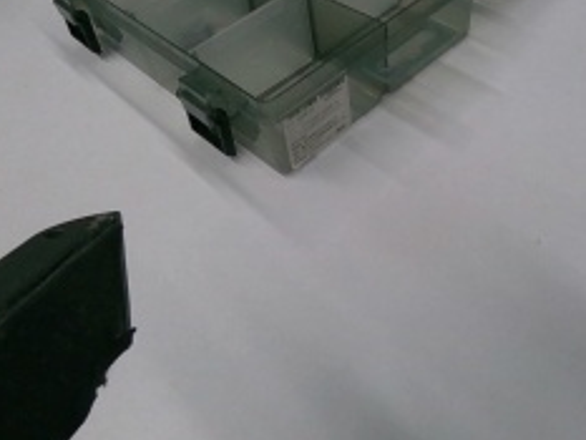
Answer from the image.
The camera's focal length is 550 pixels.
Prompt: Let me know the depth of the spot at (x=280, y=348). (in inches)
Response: 7

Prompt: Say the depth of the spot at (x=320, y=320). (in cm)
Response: 18

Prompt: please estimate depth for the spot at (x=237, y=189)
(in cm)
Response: 23

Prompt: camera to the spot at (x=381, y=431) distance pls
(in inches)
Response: 6

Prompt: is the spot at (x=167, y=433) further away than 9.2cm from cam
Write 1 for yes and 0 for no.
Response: 1

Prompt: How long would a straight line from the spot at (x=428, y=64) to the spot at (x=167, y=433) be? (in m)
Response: 0.19

